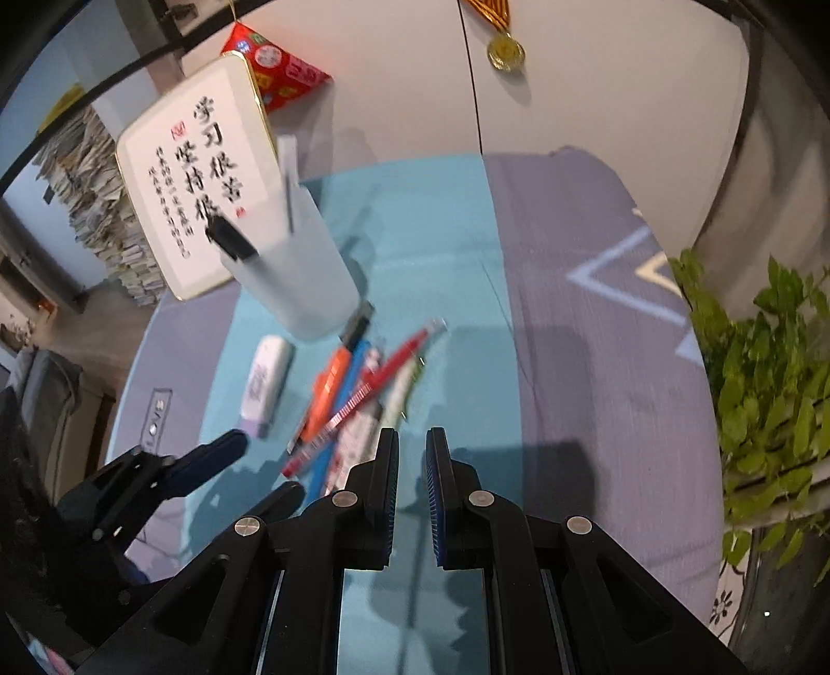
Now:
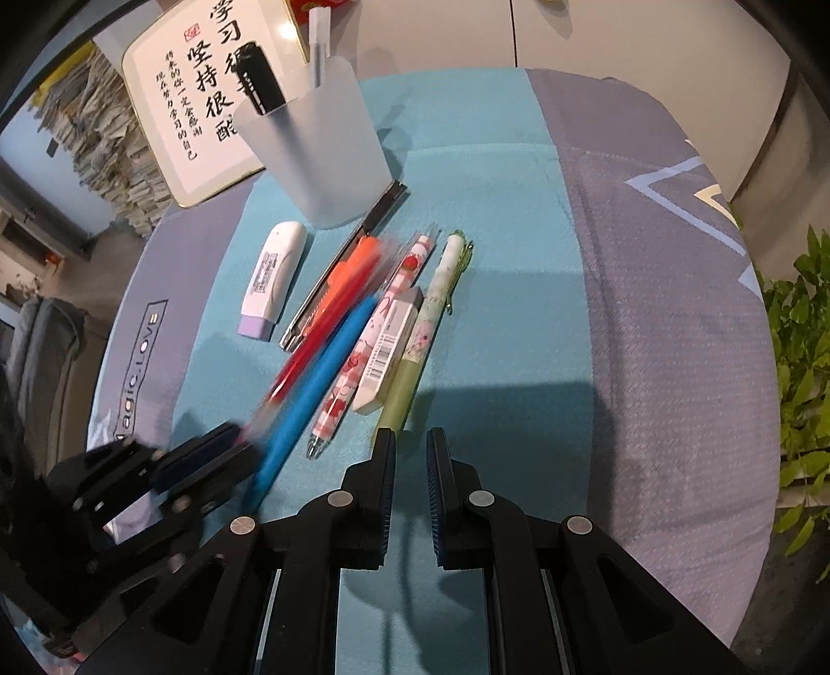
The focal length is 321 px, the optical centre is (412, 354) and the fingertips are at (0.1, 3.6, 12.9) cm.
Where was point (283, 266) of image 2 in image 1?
[273, 377]
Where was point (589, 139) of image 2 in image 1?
[535, 234]
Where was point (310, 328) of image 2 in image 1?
[300, 431]
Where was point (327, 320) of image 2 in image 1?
[315, 423]
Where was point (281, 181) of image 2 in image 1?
[265, 307]
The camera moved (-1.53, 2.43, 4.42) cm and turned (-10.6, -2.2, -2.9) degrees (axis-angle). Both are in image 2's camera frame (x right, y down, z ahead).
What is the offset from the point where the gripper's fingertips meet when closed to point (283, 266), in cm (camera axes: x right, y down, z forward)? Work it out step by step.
In image 1: (273, 377)
Lens distortion: too large to triangulate
Depth ≈ 17.5 cm
Right of the camera ≈ -7.7 cm
Down from the camera ≈ -5.2 cm
Offset = (right, down, depth) - fingertips = (-7.7, -5.2, 17.5) - (0.1, 3.6, 12.9) = (-7.8, -8.8, 4.6) cm
Would the fingertips close on that exact spot? no
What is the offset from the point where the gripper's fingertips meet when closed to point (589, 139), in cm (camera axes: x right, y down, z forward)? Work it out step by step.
In image 1: (535, 234)
Lens distortion: too large to triangulate
Depth ≈ 18.0 cm
Right of the camera ≈ 13.8 cm
Down from the camera ≈ -16.7 cm
Offset = (right, down, depth) - fingertips = (13.8, -16.7, 18.0) - (0.1, 3.6, 12.9) = (13.7, -20.3, 5.1) cm
Would the fingertips close on that exact spot? no
